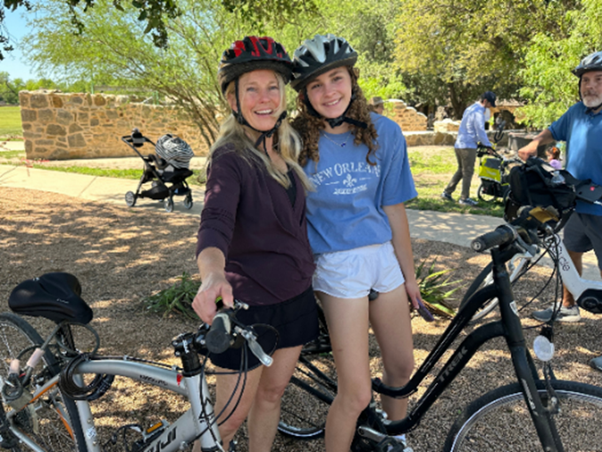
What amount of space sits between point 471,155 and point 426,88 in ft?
73.0

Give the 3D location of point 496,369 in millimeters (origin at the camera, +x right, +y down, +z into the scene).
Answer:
(1419, 1041, 3548)

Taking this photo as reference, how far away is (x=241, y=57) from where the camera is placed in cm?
195

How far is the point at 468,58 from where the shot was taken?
1809 centimetres

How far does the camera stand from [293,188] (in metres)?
1.99

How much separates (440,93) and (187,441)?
30.1 meters

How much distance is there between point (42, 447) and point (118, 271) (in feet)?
10.7

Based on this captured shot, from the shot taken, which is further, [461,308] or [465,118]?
[465,118]

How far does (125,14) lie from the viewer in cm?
975

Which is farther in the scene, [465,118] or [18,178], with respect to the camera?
[18,178]

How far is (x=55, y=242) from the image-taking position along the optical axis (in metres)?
6.61

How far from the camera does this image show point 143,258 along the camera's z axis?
605 cm

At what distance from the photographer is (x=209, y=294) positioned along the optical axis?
144cm

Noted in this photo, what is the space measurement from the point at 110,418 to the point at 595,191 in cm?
361

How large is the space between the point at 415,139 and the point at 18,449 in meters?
16.8

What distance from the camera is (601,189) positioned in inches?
138

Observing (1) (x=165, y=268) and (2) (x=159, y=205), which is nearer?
(1) (x=165, y=268)

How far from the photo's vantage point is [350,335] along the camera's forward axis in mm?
2117

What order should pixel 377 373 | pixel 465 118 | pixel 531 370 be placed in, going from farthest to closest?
pixel 465 118 > pixel 377 373 > pixel 531 370

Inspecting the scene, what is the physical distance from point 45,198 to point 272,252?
28.3 ft

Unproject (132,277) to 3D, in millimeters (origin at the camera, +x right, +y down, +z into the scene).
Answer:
(-1876, 570, 5427)

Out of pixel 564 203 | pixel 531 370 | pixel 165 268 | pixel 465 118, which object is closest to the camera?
pixel 531 370

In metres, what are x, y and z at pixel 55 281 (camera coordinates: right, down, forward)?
(-1.03, 0.23, 2.06)
